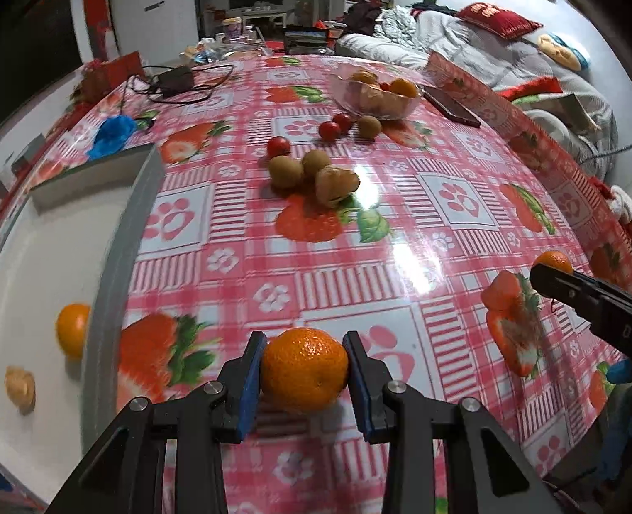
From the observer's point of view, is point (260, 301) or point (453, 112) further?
point (453, 112)

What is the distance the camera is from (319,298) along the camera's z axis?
14.4cm

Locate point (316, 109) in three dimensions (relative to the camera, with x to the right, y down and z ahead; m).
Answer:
(0.003, -0.189, 0.288)

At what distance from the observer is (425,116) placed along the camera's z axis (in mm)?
320

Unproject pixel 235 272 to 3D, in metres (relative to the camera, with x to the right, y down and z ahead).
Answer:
(-0.049, 0.009, 0.149)

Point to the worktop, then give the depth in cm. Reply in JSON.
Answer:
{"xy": [393, 241], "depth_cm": 17.2}

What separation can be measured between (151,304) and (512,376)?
9.46 inches

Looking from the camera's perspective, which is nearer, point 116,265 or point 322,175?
point 116,265

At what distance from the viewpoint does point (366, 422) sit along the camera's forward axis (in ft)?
0.210

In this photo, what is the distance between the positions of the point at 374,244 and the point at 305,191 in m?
0.068

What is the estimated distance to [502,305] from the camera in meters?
0.149

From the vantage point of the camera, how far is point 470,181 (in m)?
0.232

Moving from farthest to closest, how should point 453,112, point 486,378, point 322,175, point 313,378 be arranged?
point 453,112, point 322,175, point 486,378, point 313,378

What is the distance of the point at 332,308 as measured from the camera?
14.1cm

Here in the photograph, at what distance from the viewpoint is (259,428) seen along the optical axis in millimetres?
100

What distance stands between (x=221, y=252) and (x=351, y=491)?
15.8 cm

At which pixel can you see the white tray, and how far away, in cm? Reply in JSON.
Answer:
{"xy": [103, 291], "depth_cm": 10.5}

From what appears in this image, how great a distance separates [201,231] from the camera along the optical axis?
16.5 cm

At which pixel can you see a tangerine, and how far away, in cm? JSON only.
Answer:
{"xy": [305, 368], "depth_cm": 8.8}

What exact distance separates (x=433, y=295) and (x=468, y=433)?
0.357 ft
